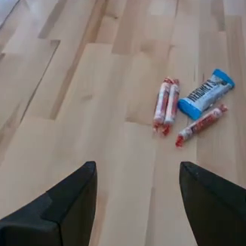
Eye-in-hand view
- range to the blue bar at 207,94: 31.4 cm.
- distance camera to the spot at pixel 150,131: 29.9 cm.
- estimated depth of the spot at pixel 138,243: 22.8 cm.
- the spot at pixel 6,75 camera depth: 35.7 cm.
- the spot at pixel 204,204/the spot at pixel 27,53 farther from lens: The spot at pixel 27,53.
